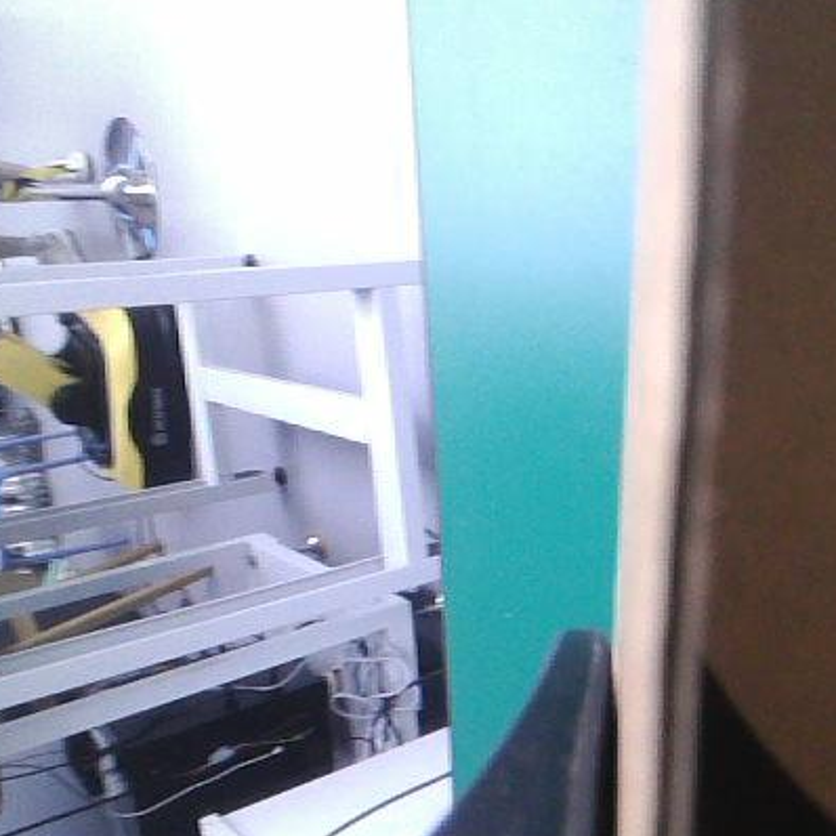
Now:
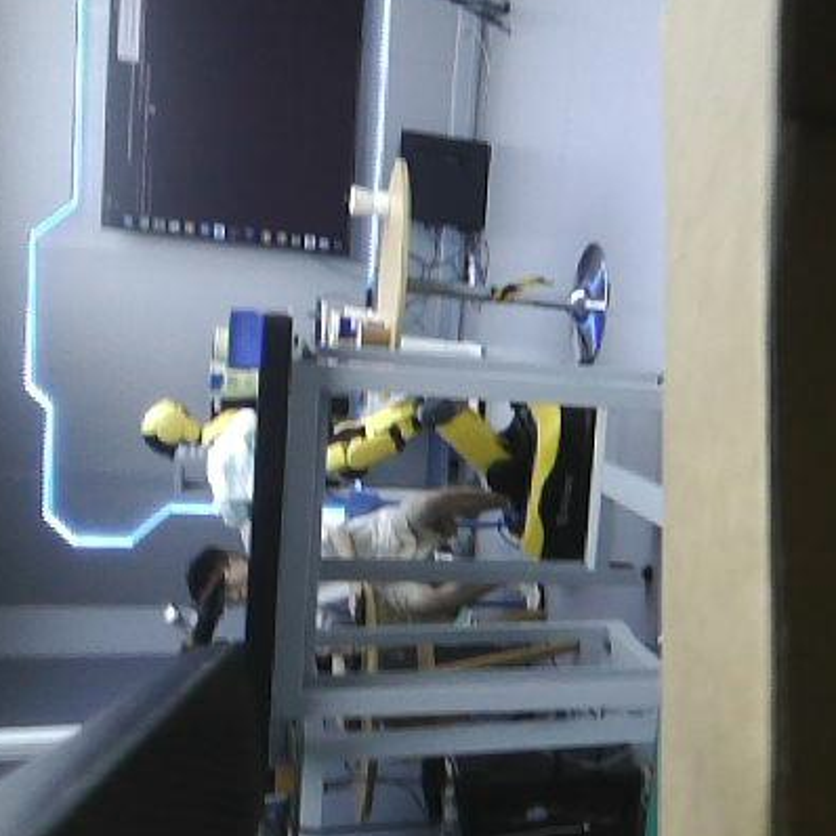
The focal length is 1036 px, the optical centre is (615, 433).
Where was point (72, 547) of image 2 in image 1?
out of view
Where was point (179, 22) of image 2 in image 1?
out of view
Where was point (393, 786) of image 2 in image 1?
[29, 778]
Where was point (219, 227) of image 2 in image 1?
out of view
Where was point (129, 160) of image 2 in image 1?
out of view
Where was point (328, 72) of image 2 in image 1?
out of view
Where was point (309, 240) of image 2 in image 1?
out of view
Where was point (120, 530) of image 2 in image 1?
out of view
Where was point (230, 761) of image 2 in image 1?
on the gripper
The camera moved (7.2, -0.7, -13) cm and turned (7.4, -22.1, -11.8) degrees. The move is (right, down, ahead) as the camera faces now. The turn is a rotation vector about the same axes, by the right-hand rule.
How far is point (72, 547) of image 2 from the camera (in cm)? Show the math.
Match in image 1: out of view, so can't triangulate
Depth ≈ 456.1 cm
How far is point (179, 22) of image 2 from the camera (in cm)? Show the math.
Match in image 1: out of view, so can't triangulate
Depth ≈ 437.5 cm
